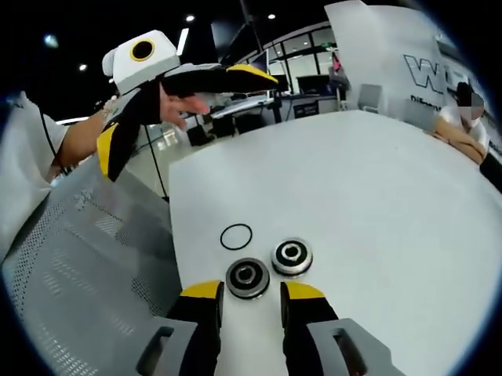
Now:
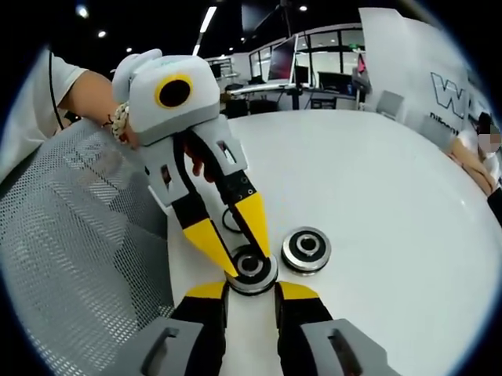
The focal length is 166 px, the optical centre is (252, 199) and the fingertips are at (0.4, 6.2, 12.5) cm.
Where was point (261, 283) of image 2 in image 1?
[256, 288]
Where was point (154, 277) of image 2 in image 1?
[168, 296]
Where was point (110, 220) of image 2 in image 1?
[122, 252]
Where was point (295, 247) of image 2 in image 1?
[280, 255]
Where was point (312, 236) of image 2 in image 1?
[294, 245]
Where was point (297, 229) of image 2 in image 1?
[282, 240]
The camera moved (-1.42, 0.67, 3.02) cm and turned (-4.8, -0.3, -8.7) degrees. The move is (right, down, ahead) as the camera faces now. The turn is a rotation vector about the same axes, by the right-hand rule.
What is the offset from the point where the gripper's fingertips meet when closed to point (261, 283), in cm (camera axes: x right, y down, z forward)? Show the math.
In image 1: (256, 288)
Lens distortion: too large to triangulate
Depth by eye ≈ 11.0 cm
Right of the camera ≈ 0.6 cm
Down from the camera ≈ 6.1 cm
Offset = (right, down, depth) - fingertips = (0.6, 6.1, 11.0) - (0.4, 6.2, 12.5) = (0.2, -0.1, -1.5) cm
Between the fingers? yes
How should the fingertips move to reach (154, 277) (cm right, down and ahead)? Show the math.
In image 1: (168, 296)
Lens distortion: too large to triangulate
Depth by eye ≈ 13.5 cm
Right of the camera ≈ -10.1 cm
Down from the camera ≈ 8.0 cm
Offset = (right, down, depth) - fingertips = (-10.1, 8.0, 13.5) - (0.4, 6.2, 12.5) = (-10.5, 1.8, 1.0) cm
Between the fingers? no
